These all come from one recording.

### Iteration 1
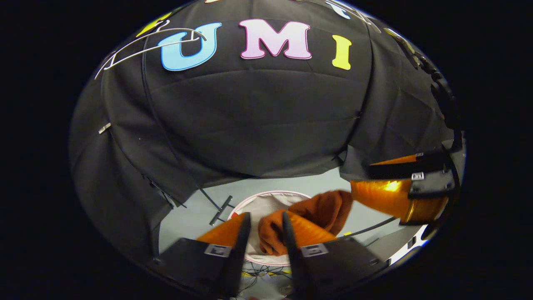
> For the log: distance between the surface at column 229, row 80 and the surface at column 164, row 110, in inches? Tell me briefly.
Roughly 14.4 inches in a straight line.
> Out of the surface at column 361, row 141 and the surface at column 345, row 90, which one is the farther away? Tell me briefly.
Probably the surface at column 361, row 141.
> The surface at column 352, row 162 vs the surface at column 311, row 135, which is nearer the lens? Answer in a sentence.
The surface at column 311, row 135 is the nearer one.

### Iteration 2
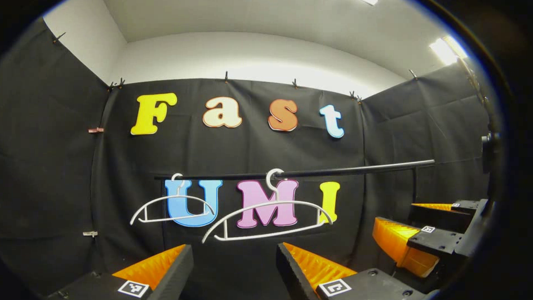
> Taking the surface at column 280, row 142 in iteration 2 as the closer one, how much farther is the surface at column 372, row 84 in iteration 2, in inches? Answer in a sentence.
It's 29.6 inches deeper.
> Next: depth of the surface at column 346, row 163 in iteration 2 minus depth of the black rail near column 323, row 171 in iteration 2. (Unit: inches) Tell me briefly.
About 30.6 inches.
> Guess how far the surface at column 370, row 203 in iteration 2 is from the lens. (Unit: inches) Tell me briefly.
43.0 inches, roughly.
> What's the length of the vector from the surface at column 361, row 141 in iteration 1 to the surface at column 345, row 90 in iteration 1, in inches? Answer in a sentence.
That's roughly 22.0 inches.
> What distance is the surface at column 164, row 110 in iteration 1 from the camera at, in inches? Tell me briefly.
Looks like 19.1 inches.
